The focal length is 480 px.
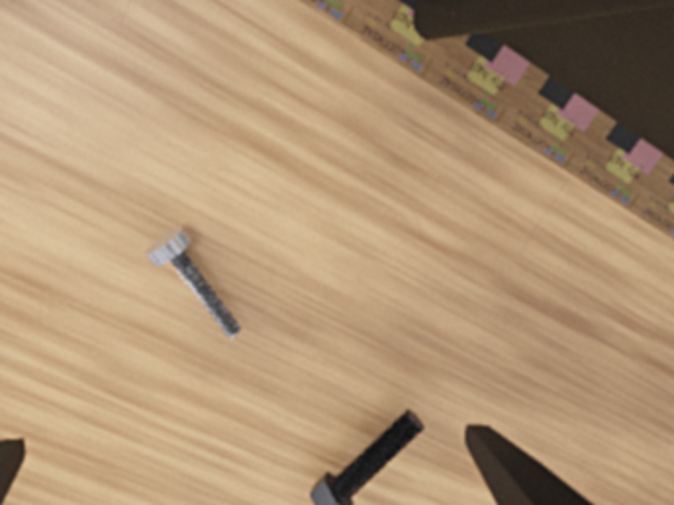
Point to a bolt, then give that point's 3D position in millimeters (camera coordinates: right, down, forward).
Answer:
(192, 276), at (-62, 9, 200)

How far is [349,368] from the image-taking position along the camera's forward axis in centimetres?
24.9

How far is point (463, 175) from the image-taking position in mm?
225

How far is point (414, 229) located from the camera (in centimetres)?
22.9

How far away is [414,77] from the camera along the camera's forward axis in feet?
0.667

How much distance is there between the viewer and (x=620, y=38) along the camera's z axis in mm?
790

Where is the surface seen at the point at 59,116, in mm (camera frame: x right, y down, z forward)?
(-112, -55, 175)

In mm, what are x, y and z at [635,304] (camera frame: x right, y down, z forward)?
(144, 22, 271)

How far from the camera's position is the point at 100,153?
0.184m

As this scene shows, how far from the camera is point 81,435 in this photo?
23.0 centimetres

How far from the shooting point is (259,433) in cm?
25.1
